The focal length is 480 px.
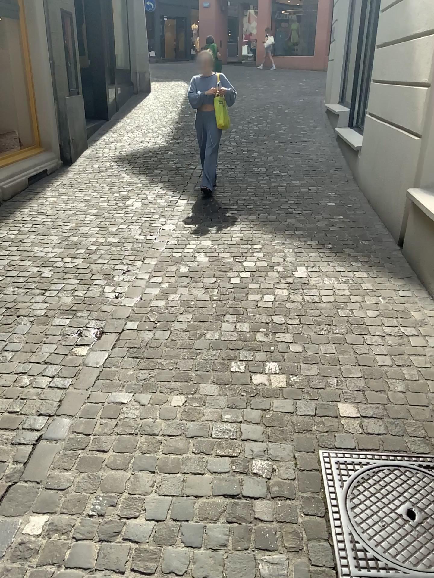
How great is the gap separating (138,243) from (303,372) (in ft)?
7.65

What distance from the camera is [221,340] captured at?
9.41ft

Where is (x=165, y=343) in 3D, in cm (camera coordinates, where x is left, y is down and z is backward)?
(30, 36, -285)

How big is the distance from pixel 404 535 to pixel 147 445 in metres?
1.05

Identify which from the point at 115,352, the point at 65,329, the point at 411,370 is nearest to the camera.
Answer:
the point at 411,370

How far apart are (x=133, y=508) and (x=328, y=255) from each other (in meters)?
2.82

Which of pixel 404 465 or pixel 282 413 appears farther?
pixel 282 413

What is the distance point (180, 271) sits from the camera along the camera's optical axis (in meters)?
3.82

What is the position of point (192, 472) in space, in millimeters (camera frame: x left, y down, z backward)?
(96, 759, -1927)

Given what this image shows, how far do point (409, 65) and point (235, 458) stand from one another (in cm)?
381

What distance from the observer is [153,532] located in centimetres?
168

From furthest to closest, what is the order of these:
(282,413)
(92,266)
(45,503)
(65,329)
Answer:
1. (92,266)
2. (65,329)
3. (282,413)
4. (45,503)

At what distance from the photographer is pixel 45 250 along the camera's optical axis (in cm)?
422

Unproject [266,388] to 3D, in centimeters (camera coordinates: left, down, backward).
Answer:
(-26, 54, -244)

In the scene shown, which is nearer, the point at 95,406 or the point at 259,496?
the point at 259,496

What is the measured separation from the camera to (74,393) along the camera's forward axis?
2.42 metres

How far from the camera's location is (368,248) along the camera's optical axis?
166 inches

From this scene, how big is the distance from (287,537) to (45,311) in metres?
2.17

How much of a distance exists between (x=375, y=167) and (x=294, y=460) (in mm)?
3812

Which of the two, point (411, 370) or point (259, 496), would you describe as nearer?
point (259, 496)

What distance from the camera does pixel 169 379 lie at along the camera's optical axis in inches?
99.3

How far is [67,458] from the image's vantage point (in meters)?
2.01

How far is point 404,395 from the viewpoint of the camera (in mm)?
2354
